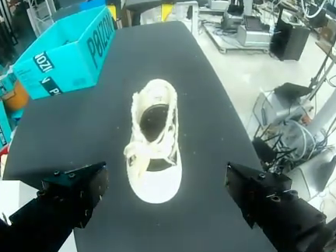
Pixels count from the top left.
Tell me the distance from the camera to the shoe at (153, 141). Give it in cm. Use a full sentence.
In camera coordinates, the shoe at (153, 141) has a depth of 27.5 cm.
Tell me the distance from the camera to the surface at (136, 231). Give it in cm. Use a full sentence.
In camera coordinates, the surface at (136, 231) has a depth of 24.3 cm.
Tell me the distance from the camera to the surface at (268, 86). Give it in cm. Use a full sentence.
In camera coordinates, the surface at (268, 86) has a depth of 143.7 cm.
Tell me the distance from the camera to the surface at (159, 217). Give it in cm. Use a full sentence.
In camera coordinates, the surface at (159, 217) has a depth of 25.7 cm.
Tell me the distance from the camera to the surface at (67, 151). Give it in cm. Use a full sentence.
In camera coordinates, the surface at (67, 151) has a depth of 33.5 cm.
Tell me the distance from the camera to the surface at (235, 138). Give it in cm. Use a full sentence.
In camera coordinates, the surface at (235, 138) has a depth of 33.3 cm.
